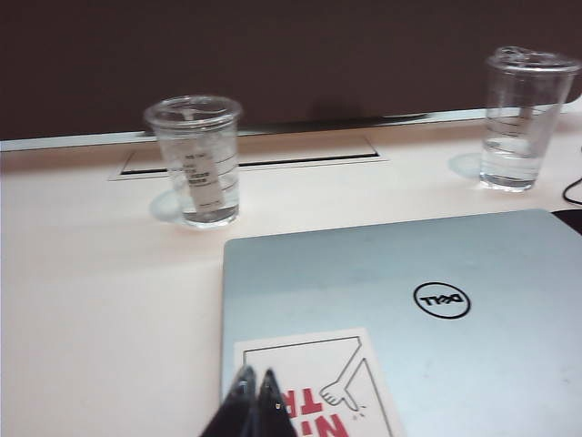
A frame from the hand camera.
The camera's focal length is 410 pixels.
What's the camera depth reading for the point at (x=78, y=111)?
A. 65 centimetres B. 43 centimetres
A.
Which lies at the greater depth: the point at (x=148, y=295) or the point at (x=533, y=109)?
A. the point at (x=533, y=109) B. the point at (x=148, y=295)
A.
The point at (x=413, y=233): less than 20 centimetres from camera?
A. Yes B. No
B.
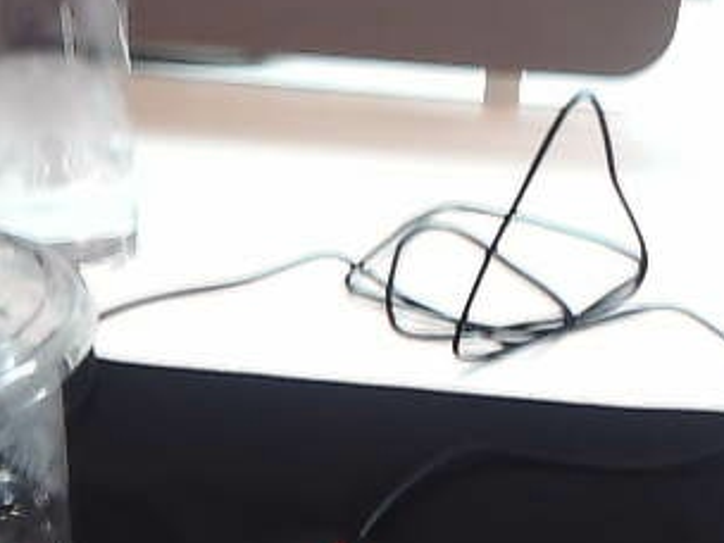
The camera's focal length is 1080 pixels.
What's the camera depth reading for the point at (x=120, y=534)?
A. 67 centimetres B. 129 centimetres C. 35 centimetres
C.
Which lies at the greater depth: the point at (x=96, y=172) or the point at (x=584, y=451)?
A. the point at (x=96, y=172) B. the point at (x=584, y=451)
A.
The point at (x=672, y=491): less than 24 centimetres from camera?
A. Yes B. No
B.
